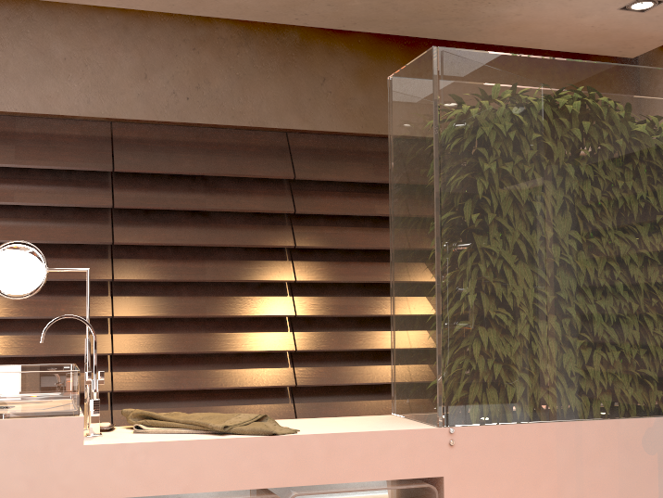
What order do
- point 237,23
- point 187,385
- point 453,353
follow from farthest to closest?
point 237,23 > point 187,385 > point 453,353

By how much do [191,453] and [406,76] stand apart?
1.43 meters

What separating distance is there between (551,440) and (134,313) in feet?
7.54

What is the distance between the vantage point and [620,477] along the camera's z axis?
2.77 metres

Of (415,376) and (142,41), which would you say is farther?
(142,41)

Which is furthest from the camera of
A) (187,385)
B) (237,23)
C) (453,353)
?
(237,23)

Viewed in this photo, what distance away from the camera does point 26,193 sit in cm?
407

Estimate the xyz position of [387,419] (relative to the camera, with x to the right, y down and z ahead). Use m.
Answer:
(0.19, 0.57, 2.76)

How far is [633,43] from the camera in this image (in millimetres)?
4852

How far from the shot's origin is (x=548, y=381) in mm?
2699

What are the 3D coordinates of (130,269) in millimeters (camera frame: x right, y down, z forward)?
(-1046, 105, 4211)

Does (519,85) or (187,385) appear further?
(187,385)

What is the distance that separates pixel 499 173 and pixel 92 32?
2.56m

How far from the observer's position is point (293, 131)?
4.68 metres

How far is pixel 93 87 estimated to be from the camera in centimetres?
427

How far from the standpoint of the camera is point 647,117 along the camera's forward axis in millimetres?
2909

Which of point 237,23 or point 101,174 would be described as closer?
point 101,174

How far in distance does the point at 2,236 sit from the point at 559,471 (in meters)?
2.82

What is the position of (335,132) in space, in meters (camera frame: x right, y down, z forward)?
(0.02, -0.67, 4.73)

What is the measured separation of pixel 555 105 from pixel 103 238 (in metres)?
2.39

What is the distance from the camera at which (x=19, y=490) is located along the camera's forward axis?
6.99ft

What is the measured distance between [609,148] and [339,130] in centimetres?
210

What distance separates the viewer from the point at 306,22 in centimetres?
438
